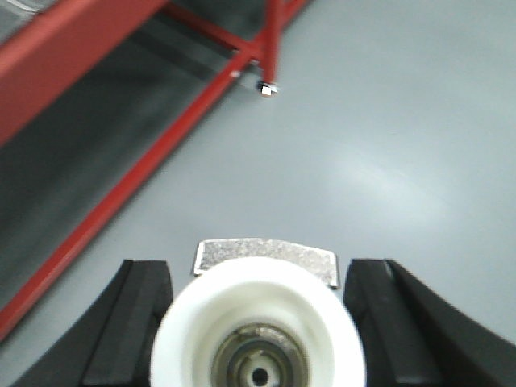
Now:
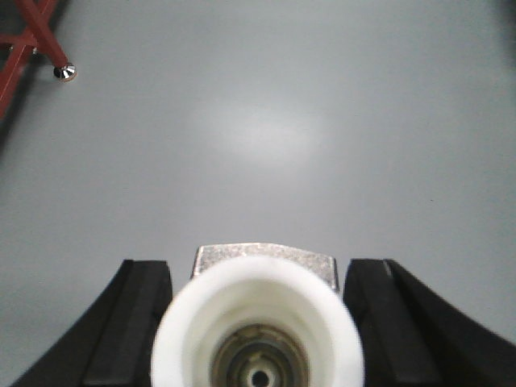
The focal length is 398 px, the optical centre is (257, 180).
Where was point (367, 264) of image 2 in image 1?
on the gripper
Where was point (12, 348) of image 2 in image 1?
hidden
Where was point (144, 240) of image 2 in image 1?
hidden
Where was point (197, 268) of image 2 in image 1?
moved
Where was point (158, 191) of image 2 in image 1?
[279, 222]
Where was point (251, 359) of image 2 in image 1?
moved
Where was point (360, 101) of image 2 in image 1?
out of view
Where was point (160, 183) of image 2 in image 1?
[283, 214]
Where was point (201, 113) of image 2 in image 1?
[340, 153]
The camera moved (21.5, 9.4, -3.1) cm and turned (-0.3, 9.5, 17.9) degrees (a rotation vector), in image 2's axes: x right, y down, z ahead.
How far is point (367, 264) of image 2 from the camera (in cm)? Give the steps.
Same point in image 1: it moves with the camera, so can't triangulate
Depth by eye ≈ 18.0 cm
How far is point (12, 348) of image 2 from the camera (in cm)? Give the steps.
Same point in image 1: hidden, so can't triangulate
Depth by eye ≈ 105.1 cm
